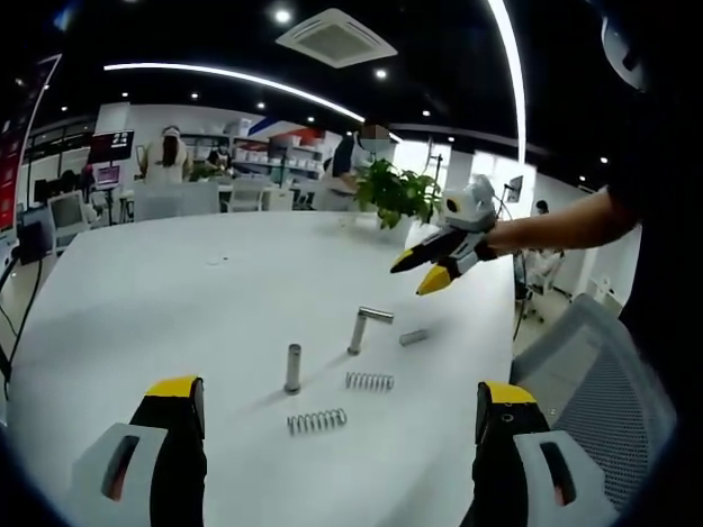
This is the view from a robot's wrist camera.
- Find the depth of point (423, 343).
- 32.8 centimeters.
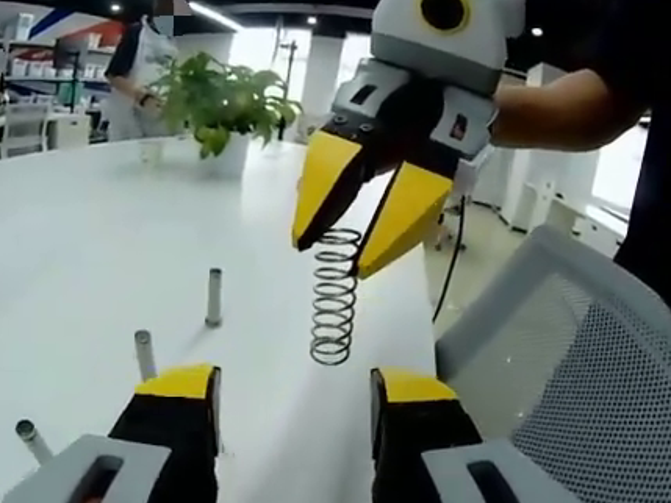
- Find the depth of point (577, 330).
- 20.5 centimeters.
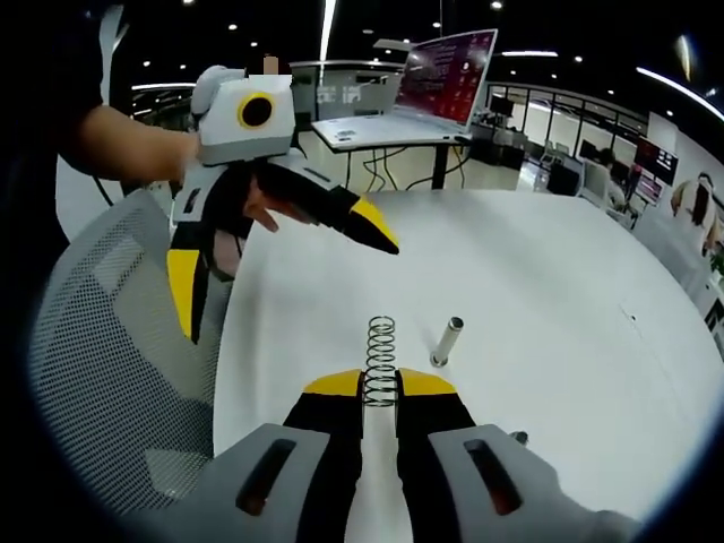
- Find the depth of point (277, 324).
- 23.2 centimeters.
